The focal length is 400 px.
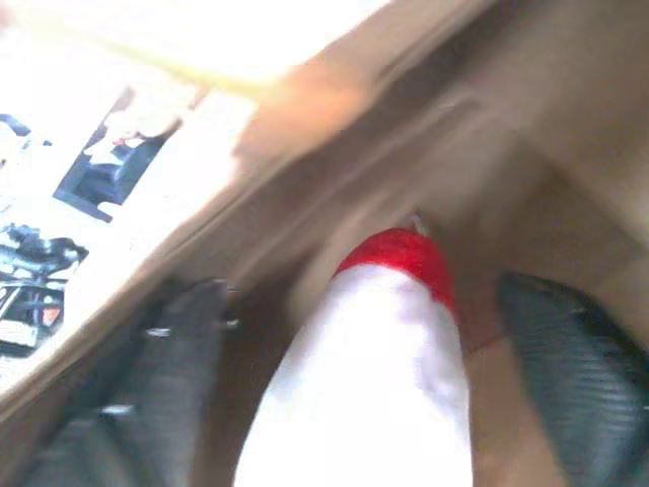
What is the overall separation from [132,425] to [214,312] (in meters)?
0.030

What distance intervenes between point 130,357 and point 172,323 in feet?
0.034

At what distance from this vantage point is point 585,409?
71mm

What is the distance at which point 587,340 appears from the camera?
7.3 centimetres

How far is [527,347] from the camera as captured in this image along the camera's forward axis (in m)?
0.087

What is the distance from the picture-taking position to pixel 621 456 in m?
0.065

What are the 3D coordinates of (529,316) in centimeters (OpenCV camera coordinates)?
(4.7, 1.6, 8.8)

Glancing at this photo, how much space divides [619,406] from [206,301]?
7.9 centimetres

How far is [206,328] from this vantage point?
84 millimetres

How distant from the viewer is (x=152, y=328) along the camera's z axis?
73mm

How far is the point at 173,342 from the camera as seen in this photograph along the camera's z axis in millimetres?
74

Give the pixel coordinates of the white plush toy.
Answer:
(364,405)

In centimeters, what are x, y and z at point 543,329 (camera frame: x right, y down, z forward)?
(4.7, 1.8, 8.4)

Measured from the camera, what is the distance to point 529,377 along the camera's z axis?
85 millimetres
